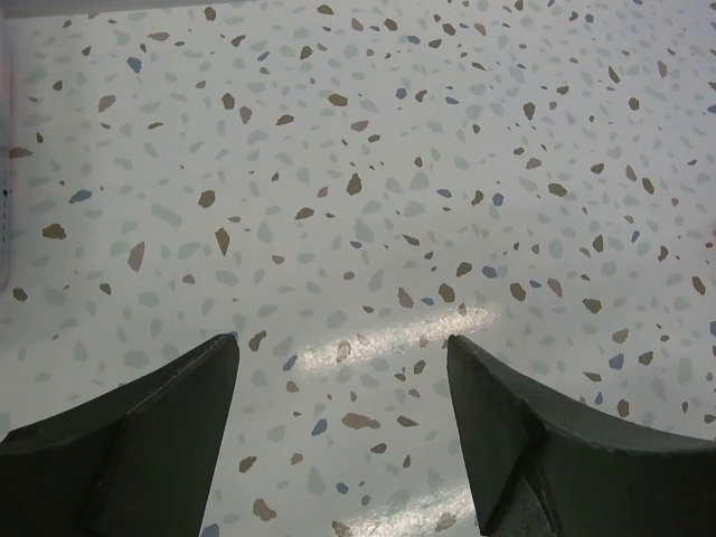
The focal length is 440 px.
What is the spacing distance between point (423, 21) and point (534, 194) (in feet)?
0.814

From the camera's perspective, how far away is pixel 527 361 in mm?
396

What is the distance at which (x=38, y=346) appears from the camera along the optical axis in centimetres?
34.4

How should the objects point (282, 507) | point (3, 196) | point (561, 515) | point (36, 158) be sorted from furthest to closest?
point (36, 158)
point (3, 196)
point (282, 507)
point (561, 515)

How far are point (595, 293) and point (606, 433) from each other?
40.3 cm

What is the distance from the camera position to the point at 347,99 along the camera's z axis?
462 mm

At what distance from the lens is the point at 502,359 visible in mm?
393

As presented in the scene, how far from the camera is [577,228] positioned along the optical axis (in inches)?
17.71

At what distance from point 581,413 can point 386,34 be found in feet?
1.688

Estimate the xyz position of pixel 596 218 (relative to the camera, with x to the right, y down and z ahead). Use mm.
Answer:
(244, -56, 457)

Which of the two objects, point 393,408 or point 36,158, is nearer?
point 393,408

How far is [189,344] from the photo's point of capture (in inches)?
14.18

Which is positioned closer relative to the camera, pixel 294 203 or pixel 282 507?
pixel 282 507

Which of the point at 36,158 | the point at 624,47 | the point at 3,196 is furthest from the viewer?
the point at 624,47

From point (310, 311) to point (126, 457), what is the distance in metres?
0.305

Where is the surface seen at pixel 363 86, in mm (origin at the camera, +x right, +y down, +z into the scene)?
(-2, -201, 471)

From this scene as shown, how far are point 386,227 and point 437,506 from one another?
244 mm

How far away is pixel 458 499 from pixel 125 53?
0.529 metres

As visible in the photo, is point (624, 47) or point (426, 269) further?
point (624, 47)

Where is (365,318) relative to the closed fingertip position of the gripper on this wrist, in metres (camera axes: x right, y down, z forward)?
(0.008, 0.017, 0.240)

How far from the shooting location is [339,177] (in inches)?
16.92

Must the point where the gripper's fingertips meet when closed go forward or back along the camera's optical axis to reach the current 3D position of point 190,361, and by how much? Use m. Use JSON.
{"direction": "back", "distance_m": 0.035}

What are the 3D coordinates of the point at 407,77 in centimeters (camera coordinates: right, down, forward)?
(4.7, -21.6, 48.3)

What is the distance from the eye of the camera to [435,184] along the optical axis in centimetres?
44.3

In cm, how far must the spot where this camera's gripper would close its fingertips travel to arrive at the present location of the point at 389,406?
23.7

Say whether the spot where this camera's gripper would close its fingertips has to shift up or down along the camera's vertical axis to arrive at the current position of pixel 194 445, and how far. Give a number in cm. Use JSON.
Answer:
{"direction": "down", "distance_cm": 2.0}

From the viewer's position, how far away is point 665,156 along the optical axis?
499mm
